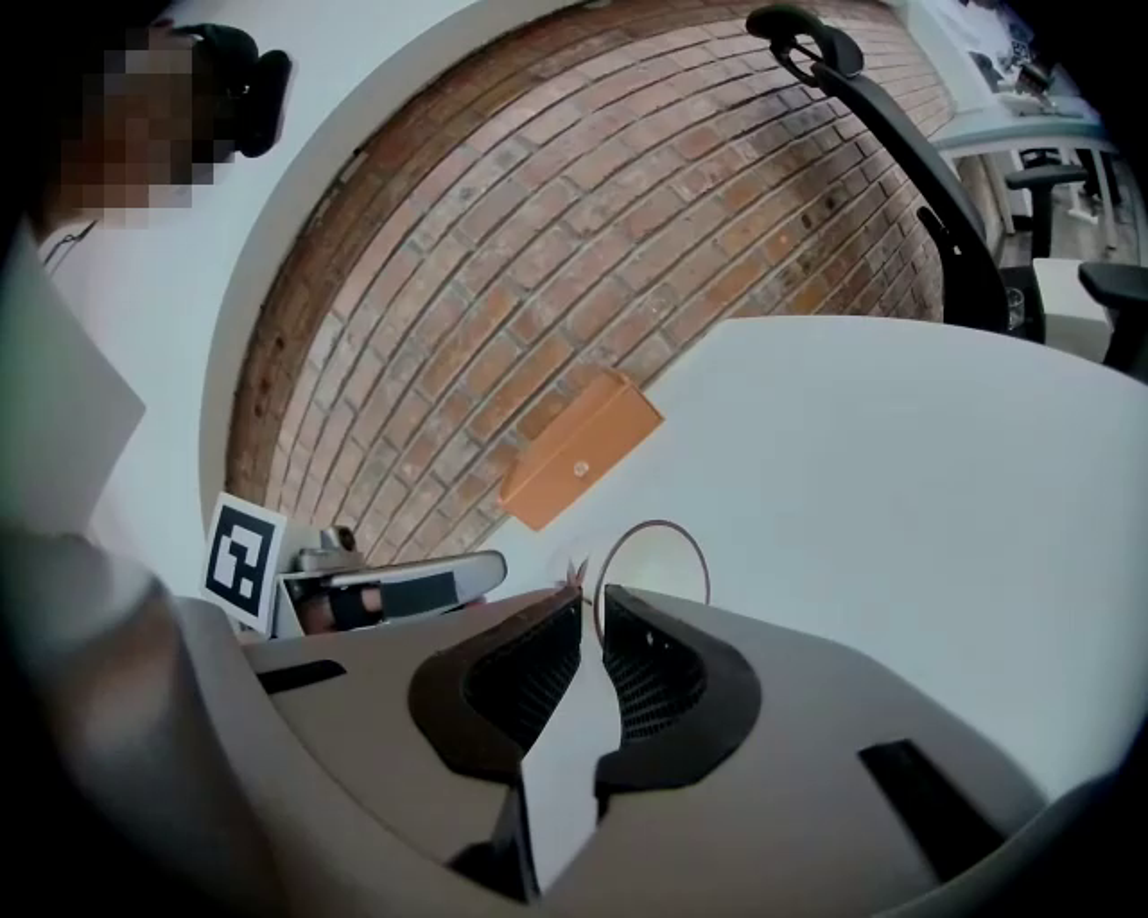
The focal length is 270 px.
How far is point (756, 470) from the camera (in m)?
0.184
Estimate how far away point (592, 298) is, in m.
0.397
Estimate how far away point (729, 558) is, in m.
0.156
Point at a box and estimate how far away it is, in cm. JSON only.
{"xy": [612, 416], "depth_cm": 32.8}
